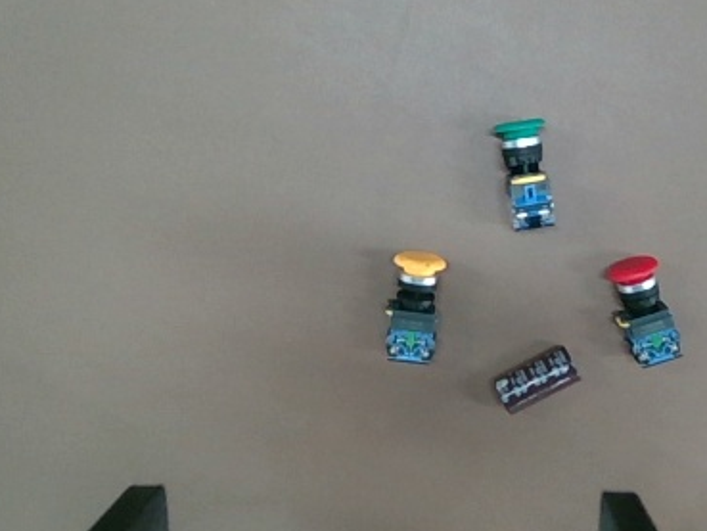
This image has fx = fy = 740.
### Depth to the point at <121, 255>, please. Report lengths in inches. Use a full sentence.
The z-distance from the camera to the point at <121, 255> is 23.5 in.

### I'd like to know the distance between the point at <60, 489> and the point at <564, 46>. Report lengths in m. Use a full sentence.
A string stretched from the point at <60, 489> to the point at <564, 46> would measure 0.534 m.

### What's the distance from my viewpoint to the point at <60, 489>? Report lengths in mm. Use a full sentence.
From the viewpoint of this photo, the point at <60, 489> is 640 mm away.

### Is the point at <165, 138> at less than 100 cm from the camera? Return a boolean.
true

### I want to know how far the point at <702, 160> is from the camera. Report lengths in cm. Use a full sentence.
Seen from the camera, the point at <702, 160> lies at a depth of 53.2 cm.

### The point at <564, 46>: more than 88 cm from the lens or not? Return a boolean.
false

